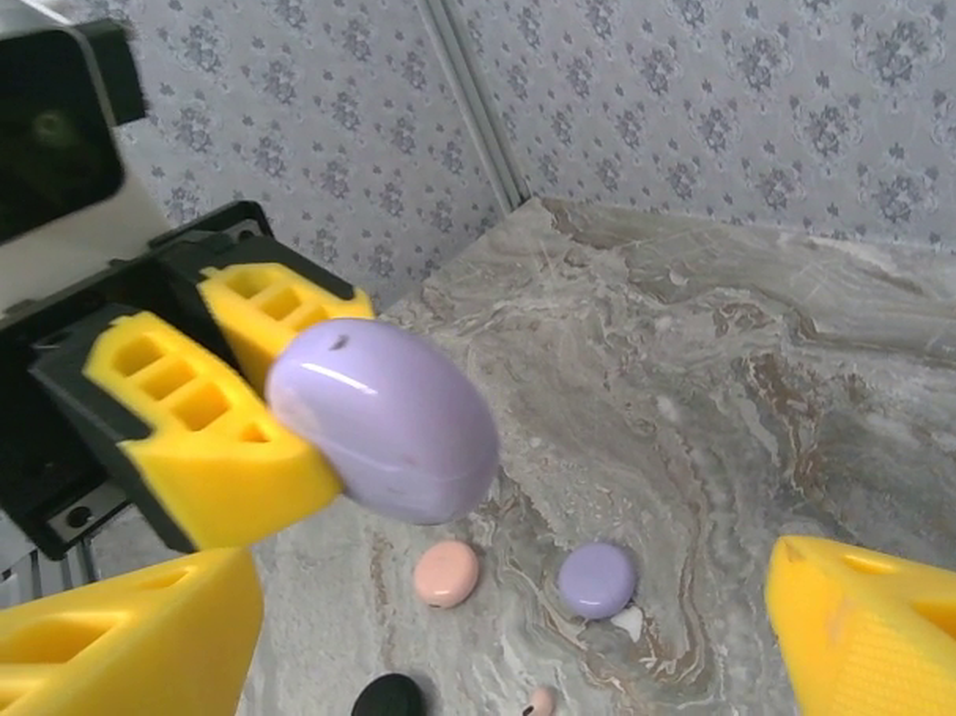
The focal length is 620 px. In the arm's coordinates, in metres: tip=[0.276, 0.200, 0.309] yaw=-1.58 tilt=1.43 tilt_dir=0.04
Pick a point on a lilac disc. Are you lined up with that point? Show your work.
Lilac disc: at (599, 581)
Where the gripper would land if lowered straight down: below the image
Offset right in the image ≈ -0.036 m
Offset up in the image ≈ 0.178 m
Image right, in the arm's axes = (cos(yaw), sin(yaw)) = (cos(-1.58), sin(-1.58)) = (-0.009, -1.000)
Image up, in the arm's axes = (-sin(yaw), cos(yaw)) = (1.000, -0.009)
Move = offset right × image right + offset up × image up = -0.036 × (-0.009, -1.000) + 0.178 × (1.000, -0.009) = (0.178, 0.034) m
New position = tip + move = (0.276, 0.200) + (0.178, 0.034) = (0.454, 0.234) m
Distance to move = √(0.178² + 0.034²) = 0.181 m
Lined up (within 0.02 m)? 0.181 ≥ 0.02, so no
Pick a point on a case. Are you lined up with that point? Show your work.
Case: at (386, 417)
Where the gripper would land if lowered straight down: below the image
Offset right in the image ≈ -0.016 m
Offset up in the image ≈ 0.024 m
Image right, in the arm's axes = (cos(yaw), sin(yaw)) = (cos(-1.58), sin(-1.58)) = (-0.009, -1.000)
Image up, in the arm's axes = (-sin(yaw), cos(yaw)) = (1.000, -0.009)
Move = offset right × image right + offset up × image up = -0.016 × (-0.009, -1.000) + 0.024 × (1.000, -0.009) = (0.024, 0.016) m
New position = tip + move = (0.276, 0.200) + (0.024, 0.016) = (0.300, 0.216) m
Distance to move = √(0.024² + 0.016²) = 0.029 m
Lined up (within 0.02 m)? 0.029 ≥ 0.02, so no
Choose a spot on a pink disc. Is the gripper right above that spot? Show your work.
Pink disc: at (448, 575)
Where the gripper would land if lowered straight down: below the image
Offset right in the image ≈ -0.142 m
Offset up in the image ≈ 0.210 m
Image right, in the arm's axes = (cos(yaw), sin(yaw)) = (cos(-1.58), sin(-1.58)) = (-0.009, -1.000)
Image up, in the arm's axes = (-sin(yaw), cos(yaw)) = (1.000, -0.009)
Move = offset right × image right + offset up × image up = -0.142 × (-0.009, -1.000) + 0.210 × (1.000, -0.009) = (0.211, 0.140) m
New position = tip + move = (0.276, 0.200) + (0.211, 0.140) = (0.487, 0.340) m
Distance to move = √(0.211² + 0.140²) = 0.253 m
Lined up (within 0.02 m)? 0.253 ≥ 0.02, so no
